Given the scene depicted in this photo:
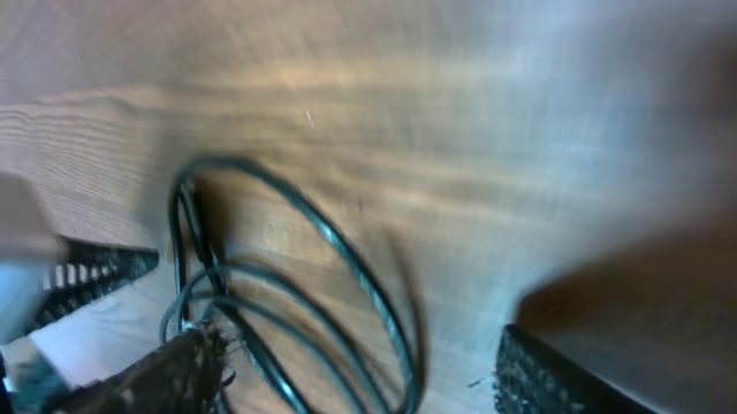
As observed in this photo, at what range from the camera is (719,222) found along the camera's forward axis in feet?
0.22

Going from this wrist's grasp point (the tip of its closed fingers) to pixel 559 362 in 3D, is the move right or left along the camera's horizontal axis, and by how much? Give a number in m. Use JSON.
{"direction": "right", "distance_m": 0.037}

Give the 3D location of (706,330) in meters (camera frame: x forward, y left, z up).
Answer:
(0.073, -0.067, -0.025)

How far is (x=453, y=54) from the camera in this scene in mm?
88

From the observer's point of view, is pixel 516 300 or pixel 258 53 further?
pixel 258 53

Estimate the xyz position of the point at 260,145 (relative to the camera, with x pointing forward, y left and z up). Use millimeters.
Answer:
(140, 39, 22)

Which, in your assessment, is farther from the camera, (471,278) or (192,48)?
(192,48)

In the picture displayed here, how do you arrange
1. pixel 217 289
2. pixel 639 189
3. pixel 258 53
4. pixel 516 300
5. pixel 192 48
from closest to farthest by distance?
pixel 639 189 → pixel 516 300 → pixel 258 53 → pixel 192 48 → pixel 217 289

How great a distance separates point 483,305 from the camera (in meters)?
0.10

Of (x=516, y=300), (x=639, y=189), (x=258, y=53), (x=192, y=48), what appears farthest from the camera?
(x=192, y=48)

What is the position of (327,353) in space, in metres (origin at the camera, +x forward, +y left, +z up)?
(0.151, 0.015, -0.060)

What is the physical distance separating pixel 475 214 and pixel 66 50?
0.27 meters

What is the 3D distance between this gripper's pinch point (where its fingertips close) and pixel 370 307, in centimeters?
3.4

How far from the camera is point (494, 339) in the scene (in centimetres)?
10.3

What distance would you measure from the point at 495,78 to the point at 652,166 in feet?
0.12

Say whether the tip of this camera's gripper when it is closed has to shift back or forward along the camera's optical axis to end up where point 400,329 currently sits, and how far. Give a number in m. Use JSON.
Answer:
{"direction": "forward", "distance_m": 0.028}

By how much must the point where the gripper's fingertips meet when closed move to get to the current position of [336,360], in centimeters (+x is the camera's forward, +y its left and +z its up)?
(5.4, 1.1, -2.7)

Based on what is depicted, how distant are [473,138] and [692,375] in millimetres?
68

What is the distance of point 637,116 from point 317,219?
95 millimetres

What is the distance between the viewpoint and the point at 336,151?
0.12 metres

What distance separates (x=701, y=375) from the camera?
0.08 metres

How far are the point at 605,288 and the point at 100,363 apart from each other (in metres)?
0.52

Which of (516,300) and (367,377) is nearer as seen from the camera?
(516,300)

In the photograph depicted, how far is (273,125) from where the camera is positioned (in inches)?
5.20

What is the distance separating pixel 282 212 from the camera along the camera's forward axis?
0.468ft

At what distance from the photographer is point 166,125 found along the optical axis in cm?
17.8

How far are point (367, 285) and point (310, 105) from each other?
6.2 cm
